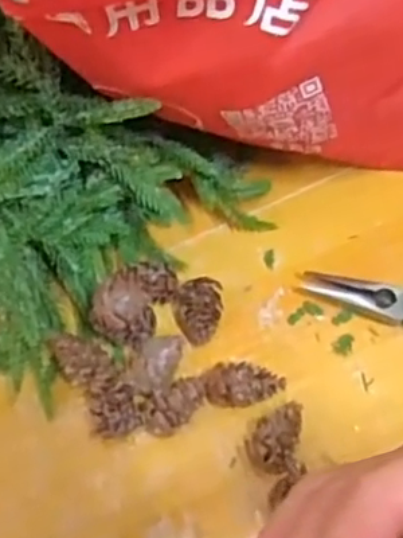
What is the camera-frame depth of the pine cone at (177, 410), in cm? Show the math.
Opposite edges: (145, 427), (202, 384)
True size across the line of sight ≈ 3.5 cm
Size in the image = sqrt((202 - 145)^2 + (427 - 384)^2) = 71 px
Focal length ≈ 800 px
Depth = focal length * true size / size in the image = 800 * 3.5 / 71 = 39.4 cm
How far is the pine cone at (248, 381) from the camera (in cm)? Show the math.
Opposite edges: (203, 386), (285, 383)
True size across the line of sight ≈ 4.1 cm
Size in the image = sqrt((285 - 203)^2 + (386 - 383)^2) = 82 px
Depth = focal length * true size / size in the image = 800 * 4.1 / 82 = 40.0 cm
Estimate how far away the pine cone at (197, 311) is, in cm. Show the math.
Opposite edges: (198, 277), (198, 345)
True size across the line of sight ≈ 3.6 cm
Size in the image = 345 - 277 = 68 px
Depth = focal length * true size / size in the image = 800 * 3.6 / 68 = 42.4 cm
